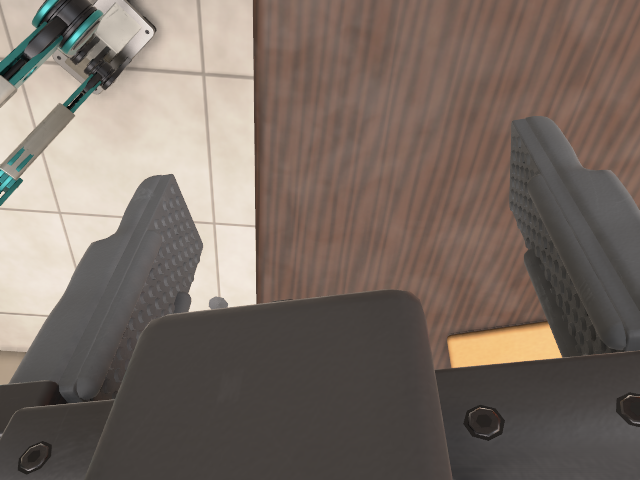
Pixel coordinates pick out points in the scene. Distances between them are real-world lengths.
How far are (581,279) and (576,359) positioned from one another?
0.098 feet

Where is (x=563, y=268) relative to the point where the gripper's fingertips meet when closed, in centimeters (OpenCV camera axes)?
(4.4, 2.1, -4.5)

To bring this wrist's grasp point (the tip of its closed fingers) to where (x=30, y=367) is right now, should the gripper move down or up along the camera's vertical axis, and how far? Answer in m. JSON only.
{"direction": "down", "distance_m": 0.040}

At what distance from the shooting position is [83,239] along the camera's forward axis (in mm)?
1444

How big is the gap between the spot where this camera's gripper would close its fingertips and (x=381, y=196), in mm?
293

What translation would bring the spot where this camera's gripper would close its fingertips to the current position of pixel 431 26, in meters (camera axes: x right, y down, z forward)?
(0.068, -0.128, 0.203)

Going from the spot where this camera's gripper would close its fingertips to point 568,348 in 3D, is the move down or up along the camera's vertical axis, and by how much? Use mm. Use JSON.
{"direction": "down", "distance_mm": 37}

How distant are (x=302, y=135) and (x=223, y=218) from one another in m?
1.00

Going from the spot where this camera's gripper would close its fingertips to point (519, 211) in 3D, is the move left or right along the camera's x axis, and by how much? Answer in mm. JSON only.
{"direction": "right", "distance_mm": 47}

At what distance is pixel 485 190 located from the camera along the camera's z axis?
440mm

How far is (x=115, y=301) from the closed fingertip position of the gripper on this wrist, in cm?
7.2

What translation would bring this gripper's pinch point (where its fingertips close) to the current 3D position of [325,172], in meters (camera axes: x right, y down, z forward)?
(-0.002, -0.039, 0.276)

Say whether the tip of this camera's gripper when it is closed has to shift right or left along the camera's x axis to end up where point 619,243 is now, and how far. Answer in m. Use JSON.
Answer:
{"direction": "right", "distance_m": 0.048}

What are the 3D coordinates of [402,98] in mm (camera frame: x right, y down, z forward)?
(60, -104, 392)

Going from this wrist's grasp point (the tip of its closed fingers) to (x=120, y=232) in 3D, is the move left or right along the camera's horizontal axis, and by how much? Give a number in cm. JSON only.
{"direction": "left", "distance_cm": 5.7}

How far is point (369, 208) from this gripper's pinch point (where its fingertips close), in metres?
0.30

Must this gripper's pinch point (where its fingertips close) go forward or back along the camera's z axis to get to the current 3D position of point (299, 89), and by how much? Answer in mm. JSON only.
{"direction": "forward", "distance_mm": 233}

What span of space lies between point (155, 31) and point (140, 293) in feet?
3.59

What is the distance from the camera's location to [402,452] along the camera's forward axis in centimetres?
4.2

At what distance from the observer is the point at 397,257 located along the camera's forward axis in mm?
487
